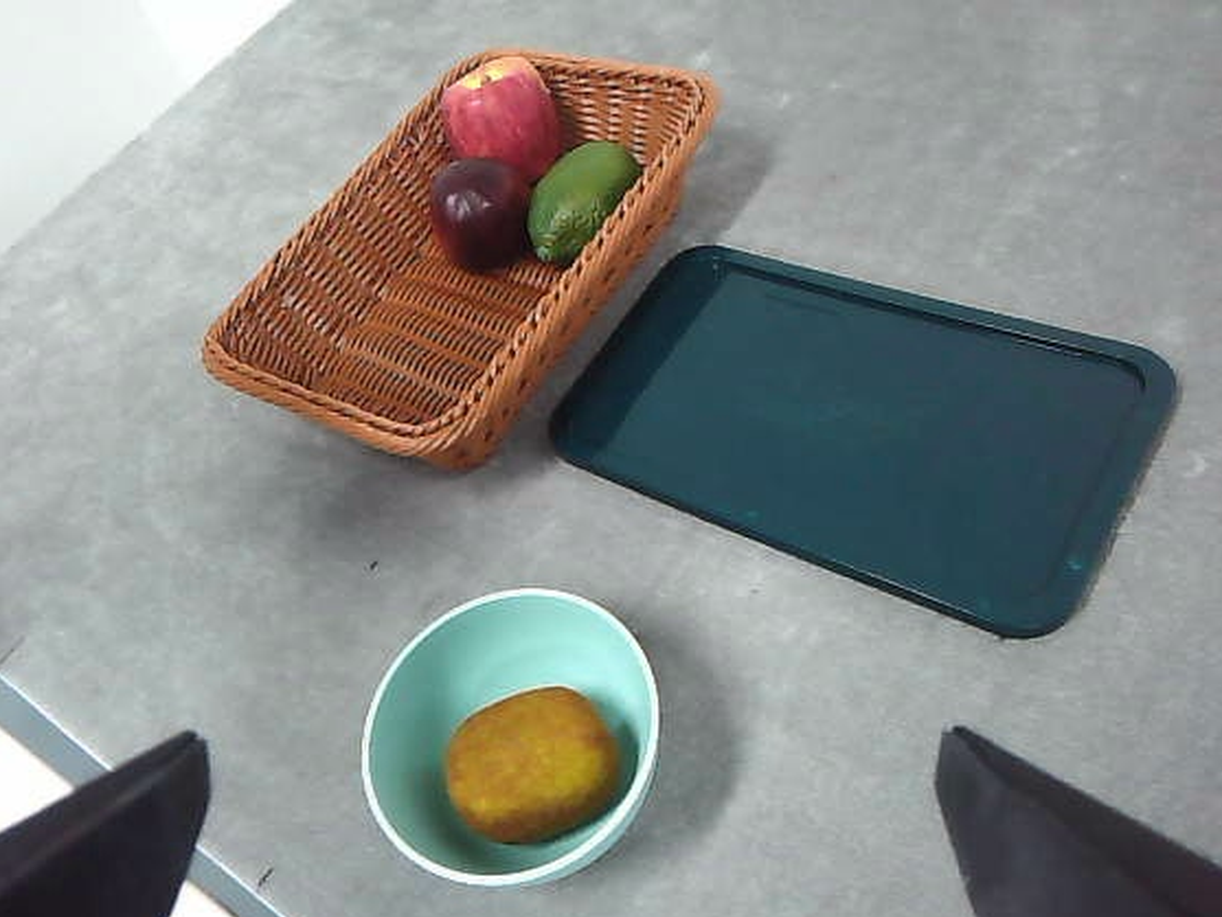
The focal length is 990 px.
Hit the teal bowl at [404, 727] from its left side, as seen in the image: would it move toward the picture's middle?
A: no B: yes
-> B
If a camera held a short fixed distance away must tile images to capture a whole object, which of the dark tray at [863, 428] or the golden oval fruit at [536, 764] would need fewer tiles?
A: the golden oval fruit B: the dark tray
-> A
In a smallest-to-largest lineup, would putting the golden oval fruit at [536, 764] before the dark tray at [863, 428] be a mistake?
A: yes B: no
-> B
